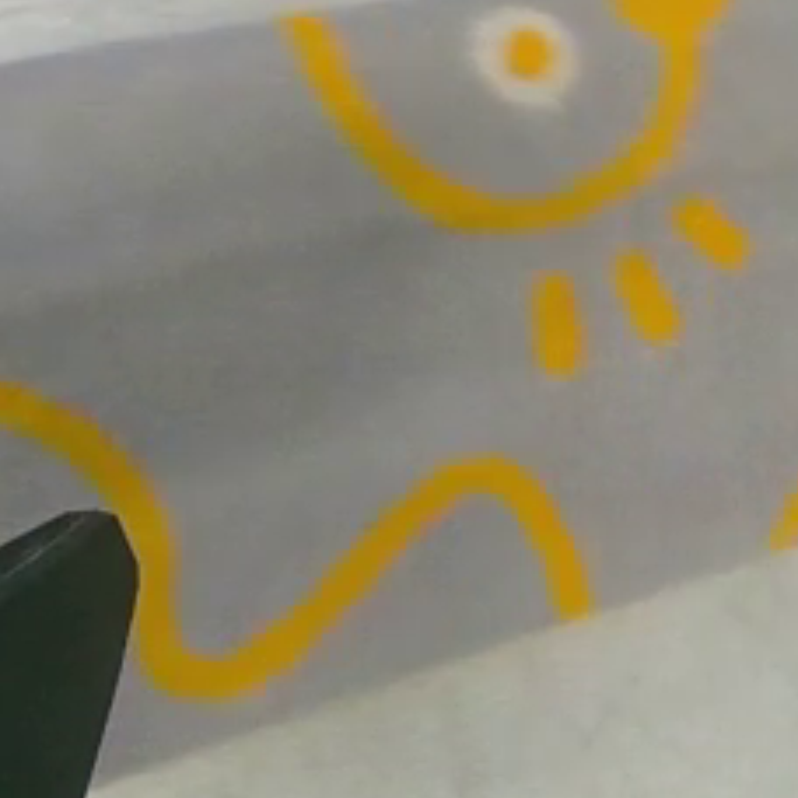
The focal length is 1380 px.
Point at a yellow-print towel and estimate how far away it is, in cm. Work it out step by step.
Position in the image: (456, 320)
Opposite edges: (324, 10), (440, 654)
Span in pixels = sqrt((440 - 324)^2 + (654 - 10)^2) = 654 px
Real span ≈ 12.9 cm
Distance = focal length * real span / span in pixels = 1380 * 12.9 / 654 = 27.2 cm
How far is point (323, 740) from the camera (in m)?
0.277
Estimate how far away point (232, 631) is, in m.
0.264
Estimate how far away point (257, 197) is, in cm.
25.4
